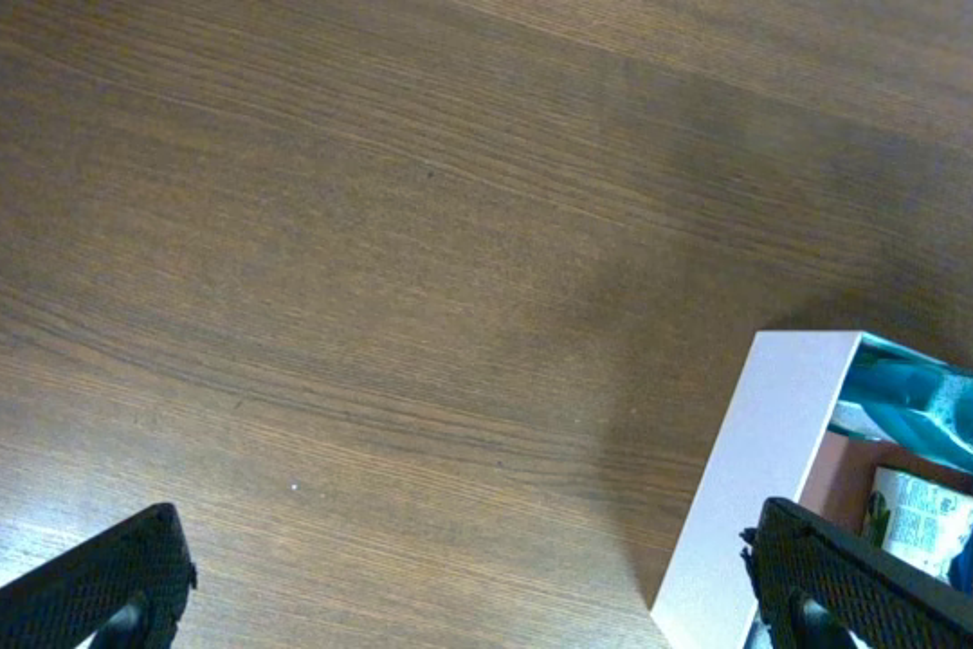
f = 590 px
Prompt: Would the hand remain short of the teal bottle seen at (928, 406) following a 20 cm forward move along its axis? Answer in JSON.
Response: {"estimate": false}

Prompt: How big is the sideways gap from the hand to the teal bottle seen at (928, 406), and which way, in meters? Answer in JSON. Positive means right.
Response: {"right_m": 0.182}

